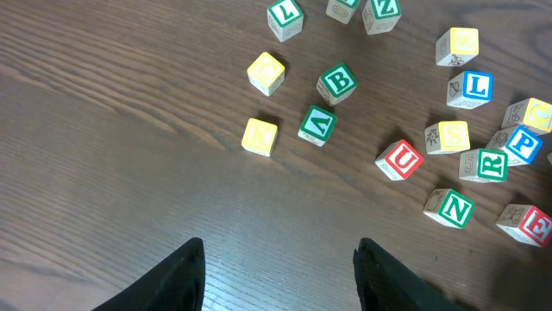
Which way should you move, and how far in each direction, so you point directly at the blue-lettered block seen at (470, 85)?
a. 7.9 inches left, 0.4 inches up b. 7.9 inches right, 0.4 inches up
Answer: b
my fingertips and the cube seen at (523, 221): how far apart?
a. 11.9 inches b. 5.7 inches c. 3.9 inches d. 8.2 inches
Answer: a
How far off is the blue-lettered block seen at (470, 85) from whoever took this picture?
a. 43.0 inches b. 11.4 inches c. 22.2 inches d. 83.4 inches
Answer: b
